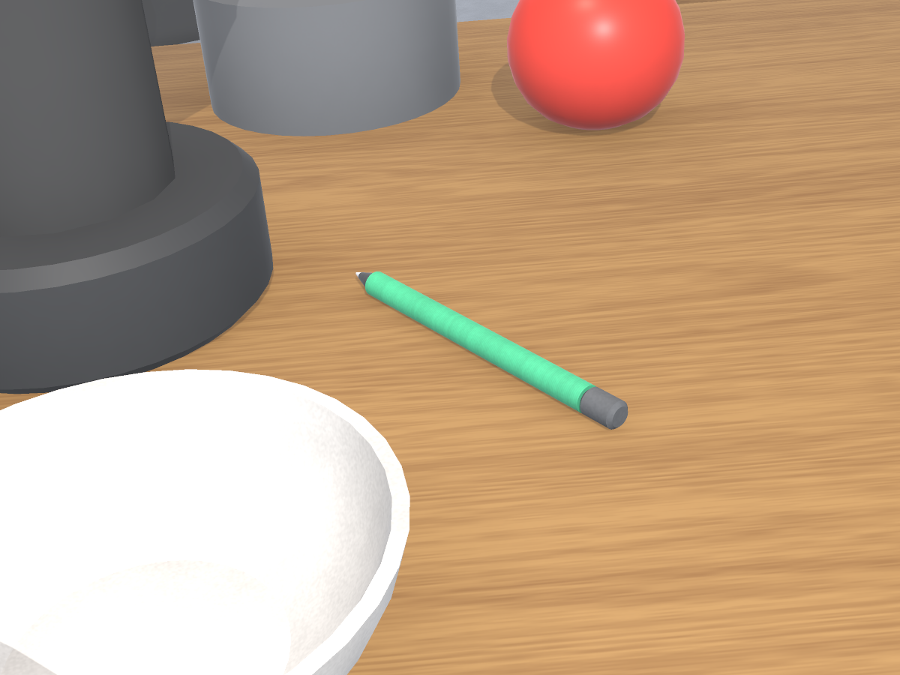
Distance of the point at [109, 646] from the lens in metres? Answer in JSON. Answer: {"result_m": 0.210}
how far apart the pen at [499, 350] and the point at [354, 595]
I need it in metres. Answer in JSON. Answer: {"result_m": 0.098}
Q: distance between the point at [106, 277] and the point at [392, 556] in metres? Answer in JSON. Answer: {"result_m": 0.130}
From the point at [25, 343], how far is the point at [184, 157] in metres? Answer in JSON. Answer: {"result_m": 0.076}
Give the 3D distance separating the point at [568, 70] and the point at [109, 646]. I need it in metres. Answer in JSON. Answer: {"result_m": 0.252}
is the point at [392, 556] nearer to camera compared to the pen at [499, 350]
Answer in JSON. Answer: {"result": true}
